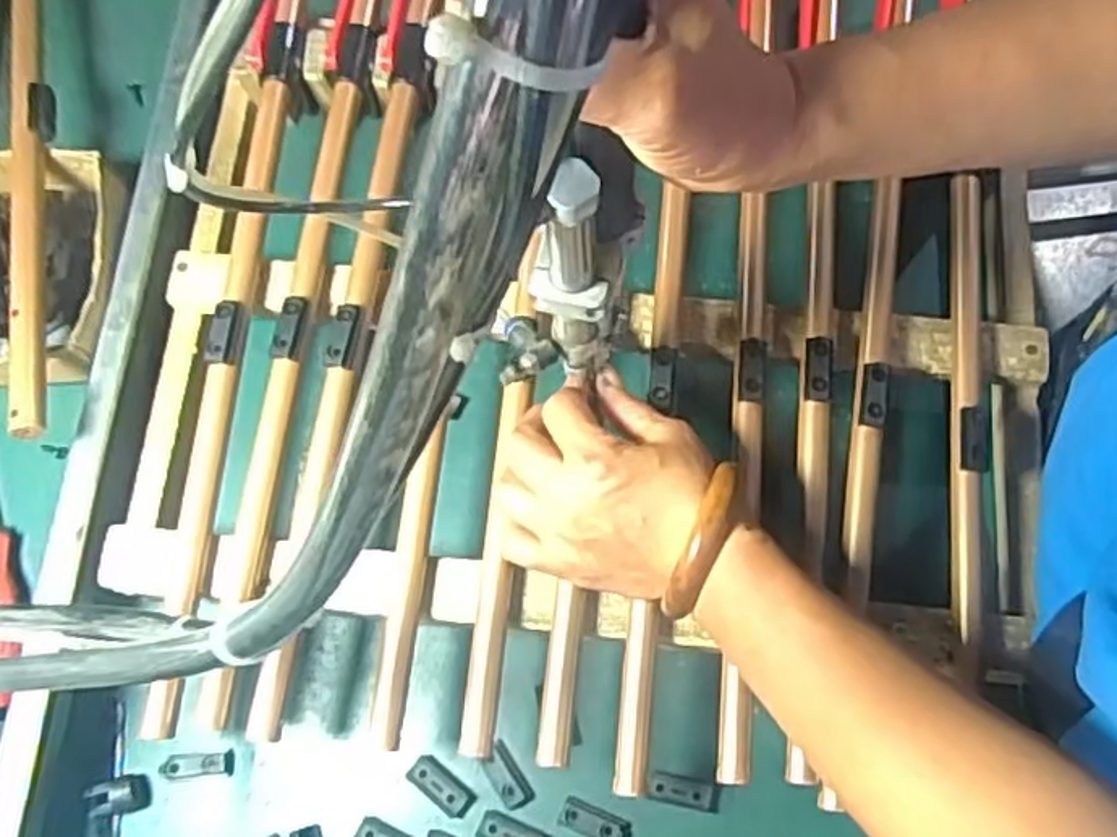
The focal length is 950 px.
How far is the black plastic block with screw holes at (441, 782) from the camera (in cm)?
50.6
